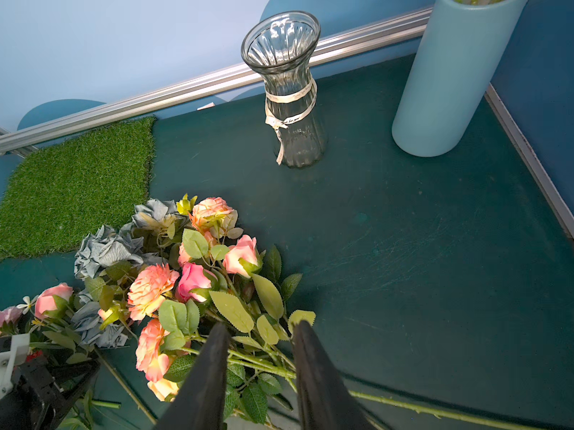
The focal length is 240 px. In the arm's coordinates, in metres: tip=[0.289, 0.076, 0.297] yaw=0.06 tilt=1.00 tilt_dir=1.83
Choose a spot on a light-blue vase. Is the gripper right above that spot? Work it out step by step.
Light-blue vase: at (465, 39)
Spot straight below the gripper: (318, 346)
Gap right in the image ≈ 0.188 m
Gap up in the image ≈ 0.254 m
Image right, in the arm's axes = (cos(yaw), sin(yaw)) = (cos(0.06), sin(0.06)) = (0.998, 0.060)
Image up, in the arm's axes = (-sin(yaw), cos(yaw)) = (-0.060, 0.998)
Move = gap right × image right + gap up × image up = 0.188 × (0.998, 0.060) + 0.254 × (-0.060, 0.998) = (0.172, 0.265) m
Target = tip + move = (0.289, 0.076) + (0.172, 0.265) = (0.461, 0.341) m
Length of the move = √(0.172² + 0.265²) = 0.316 m
Lined up (within 0.02 m)? 0.316 ≥ 0.02, so no
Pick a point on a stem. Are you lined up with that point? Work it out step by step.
Stem: at (111, 369)
Spot straight below the gripper: (318, 346)
Gap right in the image ≈ -0.342 m
Gap up in the image ≈ -0.035 m
Image right, in the arm's axes = (cos(yaw), sin(yaw)) = (cos(0.06), sin(0.06)) = (0.998, 0.060)
Image up, in the arm's axes = (-sin(yaw), cos(yaw)) = (-0.060, 0.998)
Move = gap right × image right + gap up × image up = -0.342 × (0.998, 0.060) + (-0.035) × (-0.060, 0.998) = (-0.339, -0.055) m
Target = tip + move = (0.289, 0.076) + (-0.339, -0.055) = (-0.050, 0.021) m
Length of the move = √((-0.339)² + (-0.055)²) = 0.343 m
Lined up (within 0.02 m)? 0.343 ≥ 0.02, so no
